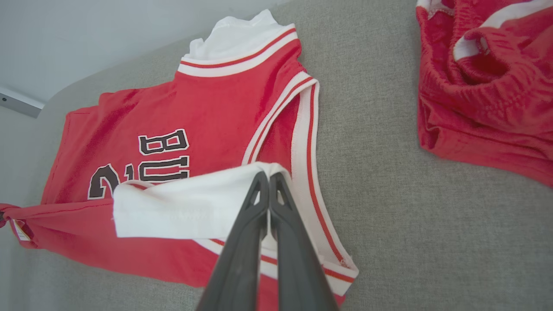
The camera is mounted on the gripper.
Prompt: In terms of depth, which comes first from the camera: the spot at pixel (360, 275) or the spot at pixel (262, 51)?
Response: The spot at pixel (360, 275)

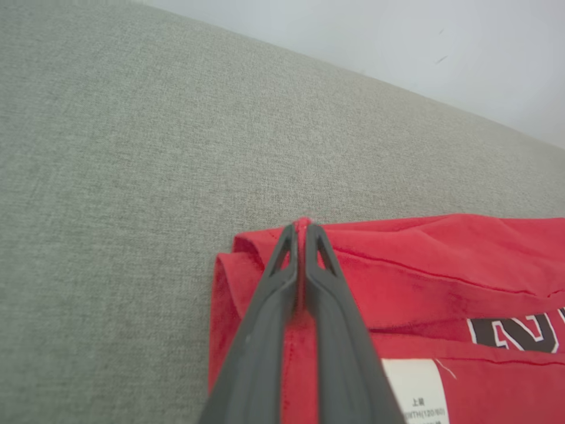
Prompt: In terms of depth, which comes first from the camera: the spot at pixel (382, 118) or the spot at pixel (150, 211)?
Response: The spot at pixel (150, 211)

